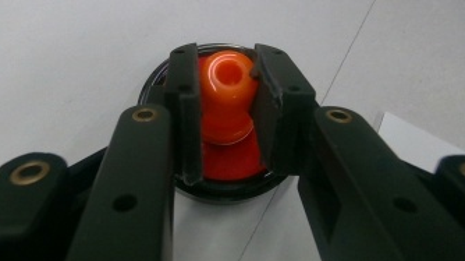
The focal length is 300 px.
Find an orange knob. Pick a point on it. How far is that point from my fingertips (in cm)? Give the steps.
Where the fingertips would meet: at (218, 87), depth ≈ 10.8 cm
Orange knob: at (227, 84), depth ≈ 10.1 cm
Ahead = object depth - fingertip depth = 10.1 - 10.8 = -0.7 cm
Right of the fingertips ≈ 0.3 cm
Down from the fingertips ≈ -0.1 cm
Total distance = √(ahead² + right² + down²) = √((-0.7)² + 0.3² + (-0.1)²) = 0.8 cm
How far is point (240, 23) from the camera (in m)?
0.160
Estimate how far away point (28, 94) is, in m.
0.133
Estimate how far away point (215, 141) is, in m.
0.106
